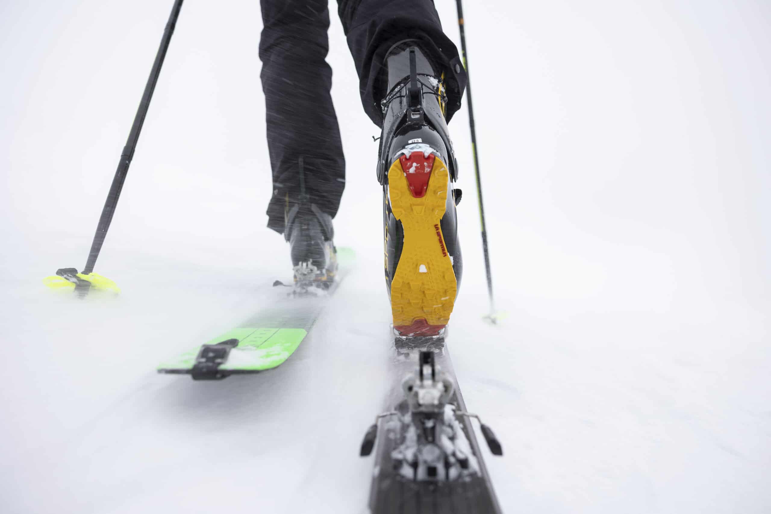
> Does the gap between the lens and the ski boot at (417,195) exceed 100 centimeters? Reply YES or NO.
NO
> Does the gap between the lens and the surface at (275,47) exceed 180 centimeters? Reply YES or NO.
NO
> Does the gap between the lens and the ski at (260,334) exceed 200 centimeters? Reply YES or NO.
NO
